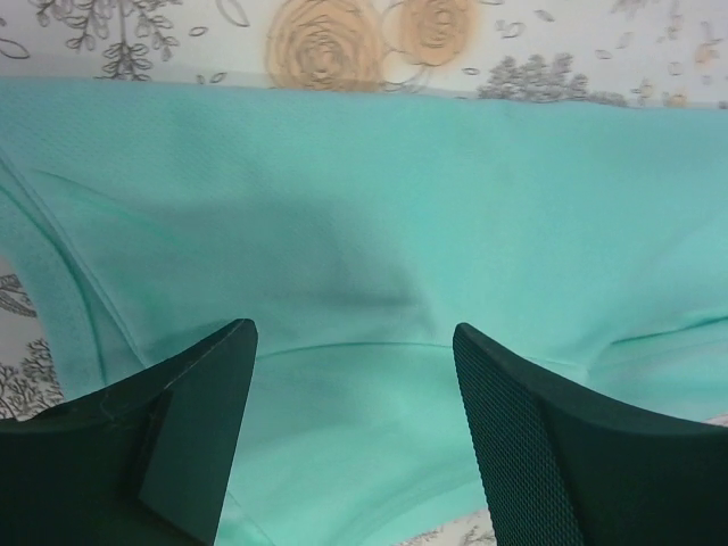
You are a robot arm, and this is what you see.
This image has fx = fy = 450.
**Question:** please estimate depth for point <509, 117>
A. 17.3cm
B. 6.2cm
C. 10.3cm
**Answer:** A. 17.3cm

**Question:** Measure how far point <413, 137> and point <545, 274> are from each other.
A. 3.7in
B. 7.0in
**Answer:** A. 3.7in

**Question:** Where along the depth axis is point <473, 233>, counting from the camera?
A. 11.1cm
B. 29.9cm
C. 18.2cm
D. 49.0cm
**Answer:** C. 18.2cm

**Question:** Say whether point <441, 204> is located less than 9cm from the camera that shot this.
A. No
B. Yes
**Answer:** A. No

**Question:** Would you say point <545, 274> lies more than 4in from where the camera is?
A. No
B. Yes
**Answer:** B. Yes

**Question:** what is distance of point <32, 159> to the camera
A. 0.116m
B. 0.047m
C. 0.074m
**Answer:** A. 0.116m

